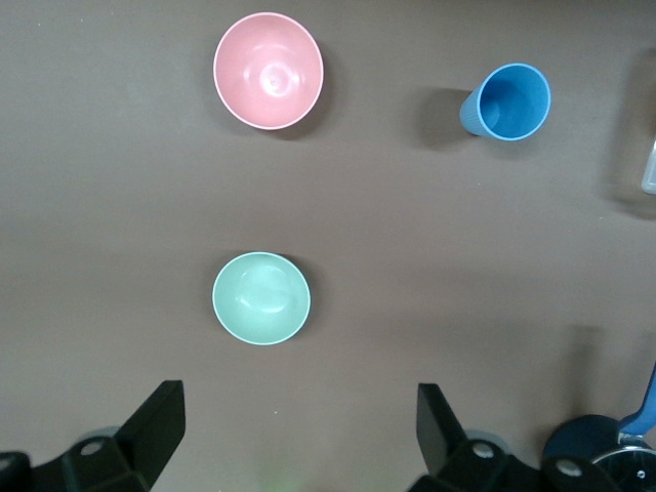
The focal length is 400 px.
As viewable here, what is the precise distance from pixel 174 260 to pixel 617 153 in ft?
2.15

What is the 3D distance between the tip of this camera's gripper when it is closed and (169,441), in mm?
53

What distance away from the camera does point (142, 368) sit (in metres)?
0.63

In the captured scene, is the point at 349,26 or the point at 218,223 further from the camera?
the point at 218,223

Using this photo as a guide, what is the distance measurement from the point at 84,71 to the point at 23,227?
0.24 meters

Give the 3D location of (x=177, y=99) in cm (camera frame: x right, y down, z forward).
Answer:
(-21.0, -20.3, 54.3)

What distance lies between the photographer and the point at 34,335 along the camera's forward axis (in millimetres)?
615

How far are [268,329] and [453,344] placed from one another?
28.6cm

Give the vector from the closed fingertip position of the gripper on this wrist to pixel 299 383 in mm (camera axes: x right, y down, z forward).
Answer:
(-38, 158, 468)

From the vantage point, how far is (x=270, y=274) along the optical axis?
586 millimetres

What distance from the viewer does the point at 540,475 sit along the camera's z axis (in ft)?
0.32

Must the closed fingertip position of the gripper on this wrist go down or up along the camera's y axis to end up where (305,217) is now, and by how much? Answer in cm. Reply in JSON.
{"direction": "up", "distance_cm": 10.3}

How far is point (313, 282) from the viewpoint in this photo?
1.957 feet

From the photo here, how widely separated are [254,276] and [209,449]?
31.7 cm

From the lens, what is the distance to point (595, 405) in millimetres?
635

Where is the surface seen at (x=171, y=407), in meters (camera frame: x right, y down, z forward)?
(-0.056, 0.056, 0.139)

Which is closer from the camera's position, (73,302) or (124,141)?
(124,141)

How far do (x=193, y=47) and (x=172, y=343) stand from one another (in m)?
0.43

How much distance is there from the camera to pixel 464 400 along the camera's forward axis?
63.5 cm

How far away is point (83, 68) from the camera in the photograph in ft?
1.75

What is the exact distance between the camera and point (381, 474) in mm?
666

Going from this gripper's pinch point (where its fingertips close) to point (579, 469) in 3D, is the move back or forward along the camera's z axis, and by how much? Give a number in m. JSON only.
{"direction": "back", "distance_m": 0.071}

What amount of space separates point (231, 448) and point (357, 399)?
0.23m

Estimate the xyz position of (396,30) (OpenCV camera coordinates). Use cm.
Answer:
(8.7, -28.9, 52.3)
